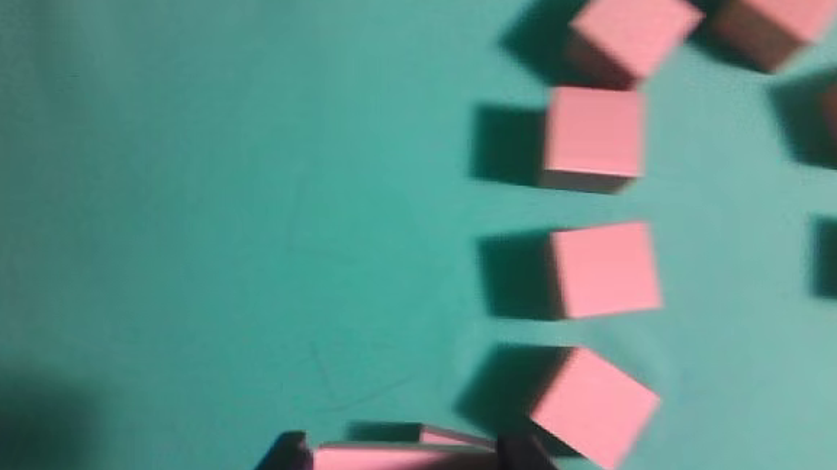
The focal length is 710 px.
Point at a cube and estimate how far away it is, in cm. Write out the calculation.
Pixel: (596, 409)
Edge pixels: (553, 381), (637, 435)
Apparent size = √((637 - 553)² + (435 - 381)²) = 100 px
Physical size ≈ 3.2 cm
Depth = focal length × physical size / apparent size = 710 × 3.2 / 100 = 22.7 cm
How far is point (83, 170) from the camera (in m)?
0.29
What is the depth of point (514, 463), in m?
0.10
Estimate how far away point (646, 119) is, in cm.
27.8
